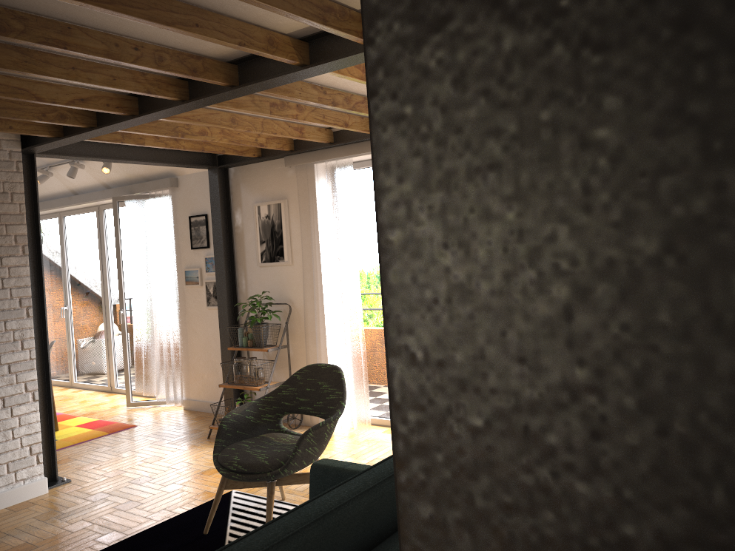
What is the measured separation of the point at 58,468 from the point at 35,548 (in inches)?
59.6

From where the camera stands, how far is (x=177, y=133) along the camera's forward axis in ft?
14.9

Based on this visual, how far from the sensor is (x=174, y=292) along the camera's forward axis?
6.71m

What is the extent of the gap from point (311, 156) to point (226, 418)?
2.44m

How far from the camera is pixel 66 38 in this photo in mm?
2553

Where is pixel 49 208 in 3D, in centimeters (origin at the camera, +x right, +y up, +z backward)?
(-385, 81, -790)

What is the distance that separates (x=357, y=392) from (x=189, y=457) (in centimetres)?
139

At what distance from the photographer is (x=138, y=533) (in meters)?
3.76

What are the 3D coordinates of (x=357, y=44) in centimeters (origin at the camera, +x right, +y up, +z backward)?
(-5, 102, -285)

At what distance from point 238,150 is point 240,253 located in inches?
41.9

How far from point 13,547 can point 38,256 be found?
6.40 ft

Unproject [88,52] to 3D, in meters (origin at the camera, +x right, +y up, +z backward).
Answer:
(-1.14, 0.91, -2.63)

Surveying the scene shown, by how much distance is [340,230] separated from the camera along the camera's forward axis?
5412mm

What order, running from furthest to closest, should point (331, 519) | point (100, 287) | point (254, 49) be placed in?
1. point (100, 287)
2. point (254, 49)
3. point (331, 519)

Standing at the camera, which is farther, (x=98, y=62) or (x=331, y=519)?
(x=98, y=62)

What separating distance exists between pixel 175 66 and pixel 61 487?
320 cm

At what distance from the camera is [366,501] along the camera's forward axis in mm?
2059

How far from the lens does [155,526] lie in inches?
151

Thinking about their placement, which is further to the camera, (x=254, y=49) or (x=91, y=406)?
(x=91, y=406)

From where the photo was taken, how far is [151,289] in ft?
22.6

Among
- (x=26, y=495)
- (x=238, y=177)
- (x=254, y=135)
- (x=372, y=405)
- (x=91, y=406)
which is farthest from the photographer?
(x=91, y=406)

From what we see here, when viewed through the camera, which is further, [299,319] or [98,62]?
[299,319]

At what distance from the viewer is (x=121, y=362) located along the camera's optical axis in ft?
25.7
